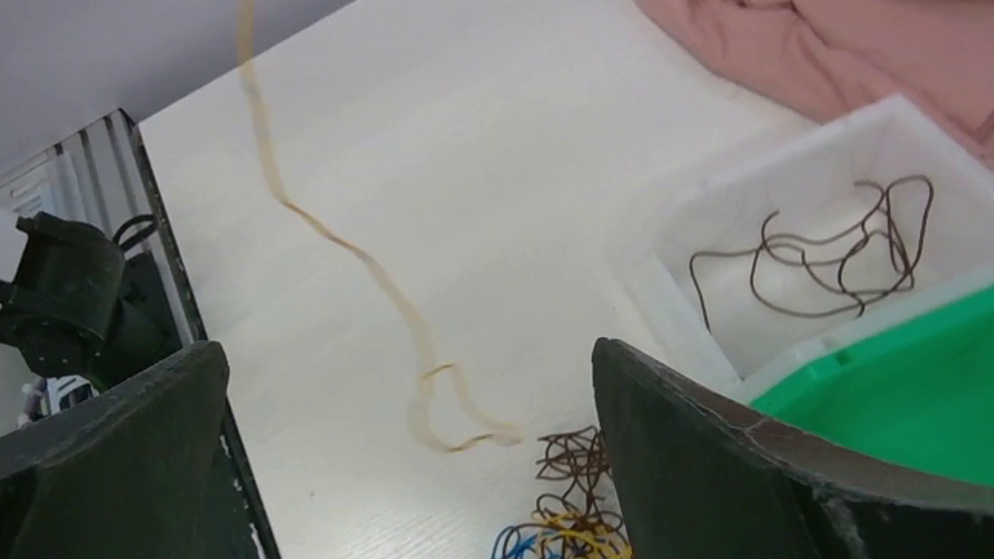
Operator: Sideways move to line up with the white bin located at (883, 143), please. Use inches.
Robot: 11.1 inches to the right
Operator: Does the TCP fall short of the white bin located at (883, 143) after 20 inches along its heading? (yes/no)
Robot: no
